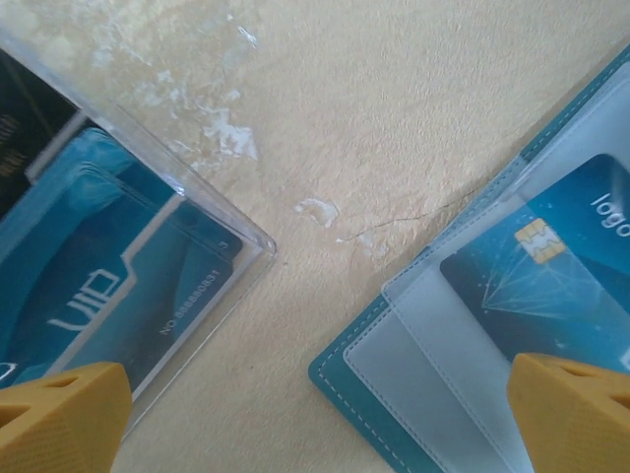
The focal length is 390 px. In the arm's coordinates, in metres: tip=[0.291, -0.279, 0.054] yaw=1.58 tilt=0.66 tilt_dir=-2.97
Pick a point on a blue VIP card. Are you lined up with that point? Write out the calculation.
Blue VIP card: at (107, 286)
Where the gripper would land, going straight down: (327, 358)
Offset right in the picture: about -0.060 m
Offset up in the picture: about 0.022 m
Picture right, in the arm's axes = (cos(yaw), sin(yaw)) = (cos(1.58), sin(1.58)) = (-0.009, 1.000)
Picture up, in the arm's axes = (-sin(yaw), cos(yaw)) = (-1.000, -0.009)
Move = offset right * picture right + offset up * picture up = -0.060 * (-0.009, 1.000) + 0.022 * (-1.000, -0.009) = (-0.021, -0.060) m
Target = tip + move = (0.291, -0.279) + (-0.021, -0.060) = (0.270, -0.339) m
Length of the move = sqrt((-0.021)^2 + (-0.060)^2) = 0.064 m
Lined up (within 0.02 m)? 0.064 >= 0.02, so no
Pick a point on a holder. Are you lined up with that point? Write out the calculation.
Holder: at (393, 393)
Where the gripper would land, going straight down: (327, 358)
Offset right in the picture: about 0.022 m
Offset up in the picture: about -0.010 m
Picture right, in the arm's axes = (cos(yaw), sin(yaw)) = (cos(1.58), sin(1.58)) = (-0.009, 1.000)
Picture up, in the arm's axes = (-sin(yaw), cos(yaw)) = (-1.000, -0.009)
Move = offset right * picture right + offset up * picture up = 0.022 * (-0.009, 1.000) + (-0.010) * (-1.000, -0.009) = (0.010, 0.022) m
Target = tip + move = (0.291, -0.279) + (0.010, 0.022) = (0.301, -0.257) m
Length of the move = sqrt(0.010^2 + 0.022^2) = 0.024 m
Lined up (within 0.02 m)? 0.024 >= 0.02, so no
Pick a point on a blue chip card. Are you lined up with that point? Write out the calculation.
Blue chip card: at (550, 286)
Where the gripper would land, going straight down: (327, 358)
Offset right in the picture: about 0.069 m
Offset up in the picture: about 0.022 m
Picture right, in the arm's axes = (cos(yaw), sin(yaw)) = (cos(1.58), sin(1.58)) = (-0.009, 1.000)
Picture up, in the arm's axes = (-sin(yaw), cos(yaw)) = (-1.000, -0.009)
Move = offset right * picture right + offset up * picture up = 0.069 * (-0.009, 1.000) + 0.022 * (-1.000, -0.009) = (-0.023, 0.069) m
Target = tip + move = (0.291, -0.279) + (-0.023, 0.069) = (0.268, -0.210) m
Length of the move = sqrt((-0.023)^2 + 0.069^2) = 0.073 m
Lined up (within 0.02 m)? 0.073 >= 0.02, so no
